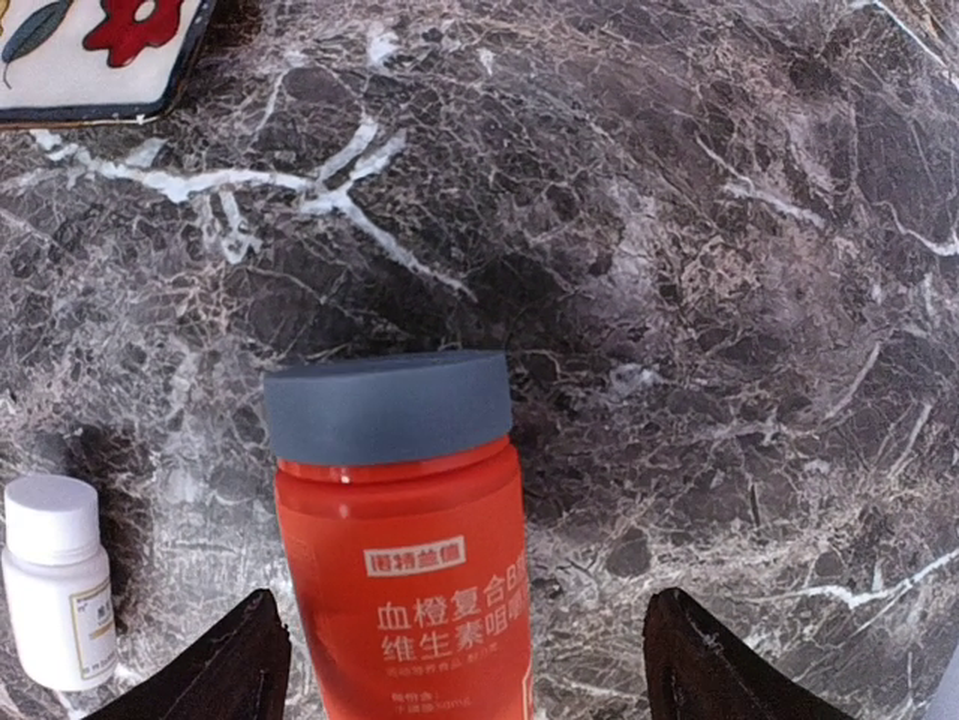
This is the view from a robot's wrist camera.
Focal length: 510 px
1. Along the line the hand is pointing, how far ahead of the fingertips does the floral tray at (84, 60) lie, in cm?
6.8 cm along the approach axis.
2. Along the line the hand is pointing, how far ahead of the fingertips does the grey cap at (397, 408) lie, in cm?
1.0 cm along the approach axis.
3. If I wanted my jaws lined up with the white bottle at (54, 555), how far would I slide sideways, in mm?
Best guess: 106 mm to the left.
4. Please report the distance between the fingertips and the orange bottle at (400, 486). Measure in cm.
3.4 cm.
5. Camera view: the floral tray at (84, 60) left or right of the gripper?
Pretty sure it's left.
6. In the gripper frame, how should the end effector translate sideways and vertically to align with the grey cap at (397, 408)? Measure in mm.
Move the gripper 12 mm to the left and 44 mm up.
